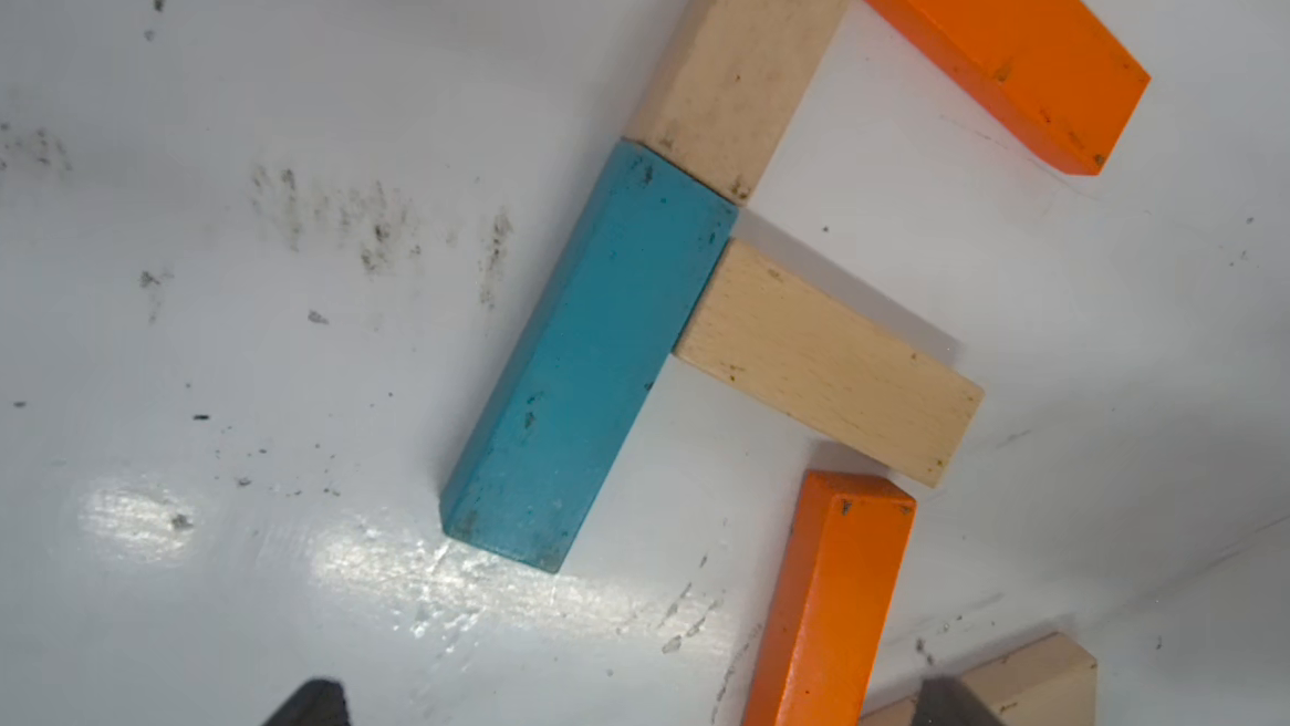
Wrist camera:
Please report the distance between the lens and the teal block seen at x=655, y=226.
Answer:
Estimated at 0.162 meters.
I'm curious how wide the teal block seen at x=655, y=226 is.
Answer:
I'd say 0.031 meters.
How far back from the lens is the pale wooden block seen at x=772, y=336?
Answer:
Approximately 0.178 meters.
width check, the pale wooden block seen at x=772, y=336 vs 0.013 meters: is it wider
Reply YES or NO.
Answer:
YES.
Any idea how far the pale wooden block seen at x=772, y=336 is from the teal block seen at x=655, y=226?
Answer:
Approximately 0.040 meters.
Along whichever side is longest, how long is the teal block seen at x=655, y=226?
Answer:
I'd say 0.089 meters.
